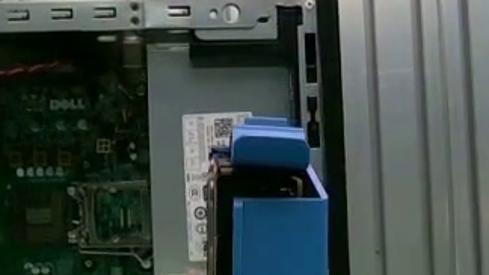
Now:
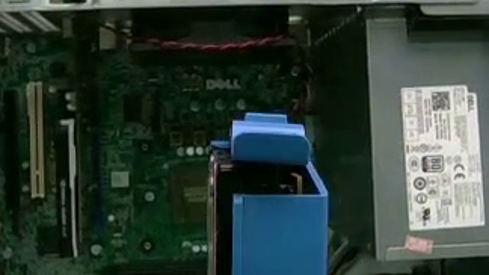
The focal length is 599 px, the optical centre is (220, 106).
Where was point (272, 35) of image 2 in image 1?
[50, 61]
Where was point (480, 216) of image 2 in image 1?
hidden
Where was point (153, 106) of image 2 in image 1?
out of view
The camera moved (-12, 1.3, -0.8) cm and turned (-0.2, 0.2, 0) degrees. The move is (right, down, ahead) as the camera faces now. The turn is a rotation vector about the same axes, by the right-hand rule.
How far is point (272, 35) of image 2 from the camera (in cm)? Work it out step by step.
Match in image 1: (50, 61)
Lens distortion: small
Without the rotation = (50, 61) rotated by (0.2, -0.2, 0) degrees = (48, 59)
Parallax in x = 48 − 272 = -224 px
Pixels from centre = 48 − 220 = -172 px
Depth = (focal length × move right − pixels from centre × move ahead) / parallax = (599 × (-12) − (-172) × (-0.8)) / (-224) = (-7188 − 137.6) / (-224) = -7325.6 / (-224) = 32.7 cm
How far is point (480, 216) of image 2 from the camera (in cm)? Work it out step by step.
Match in image 1: hidden, so can't triangulate
Depth ≈ 32.5 cm
